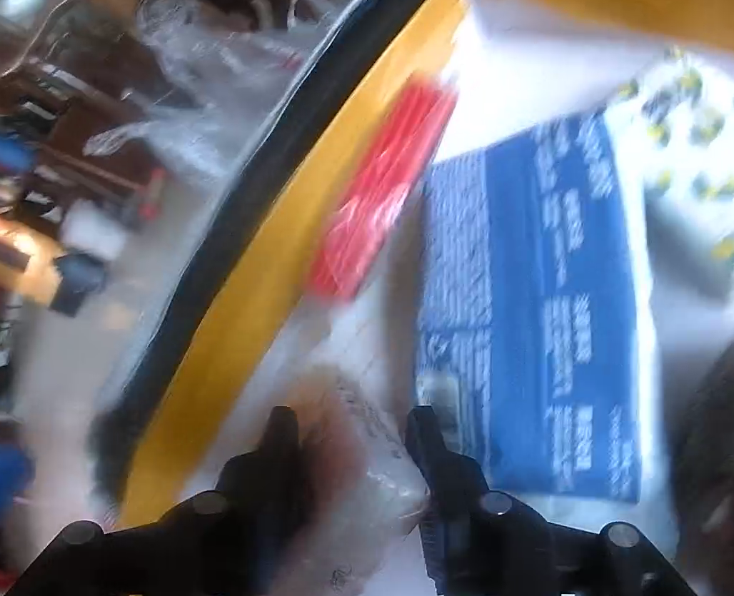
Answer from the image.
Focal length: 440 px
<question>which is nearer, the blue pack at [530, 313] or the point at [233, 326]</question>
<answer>blue pack at [530, 313]</answer>
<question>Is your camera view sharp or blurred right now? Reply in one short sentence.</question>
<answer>The view is blurred, with soft edges and smeared print.</answer>
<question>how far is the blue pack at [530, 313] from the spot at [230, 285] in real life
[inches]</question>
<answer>4.0</answer>
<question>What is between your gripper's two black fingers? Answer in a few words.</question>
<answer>A pale, shiny plastic-wrapped item</answer>
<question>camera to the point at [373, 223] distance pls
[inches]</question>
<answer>4.8</answer>
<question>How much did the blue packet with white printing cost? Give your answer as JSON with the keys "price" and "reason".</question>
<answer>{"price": null, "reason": "The photo doesn't show what the packet cost, so I can't tell."}</answer>
